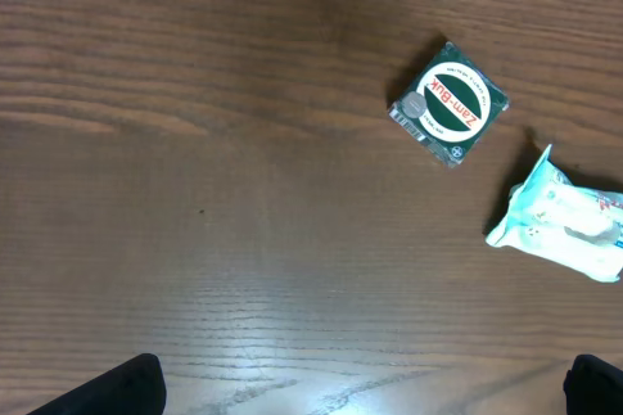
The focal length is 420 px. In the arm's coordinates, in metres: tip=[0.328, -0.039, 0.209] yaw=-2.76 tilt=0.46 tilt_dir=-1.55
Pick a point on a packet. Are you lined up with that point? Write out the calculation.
Packet: at (570, 224)
Where the gripper would land: (307, 269)
Gap right in the picture ≈ 0.190 m
Gap up in the picture ≈ 0.037 m
Picture right, in the arm's axes = (cos(yaw), sin(yaw)) = (cos(-2.76), sin(-2.76)) = (-0.928, -0.372)
Picture up, in the arm's axes = (-sin(yaw), cos(yaw)) = (0.372, -0.928)
Move = gap right * picture right + gap up * picture up = 0.190 * (-0.928, -0.372) + 0.037 * (0.372, -0.928) = (-0.163, -0.105) m
New position = tip + move = (0.328, -0.039) + (-0.163, -0.105) = (0.165, -0.144) m
Length of the move = sqrt((-0.163)^2 + (-0.105)^2) = 0.194 m
Lined up (within 0.02 m)? 0.194 >= 0.02, so no
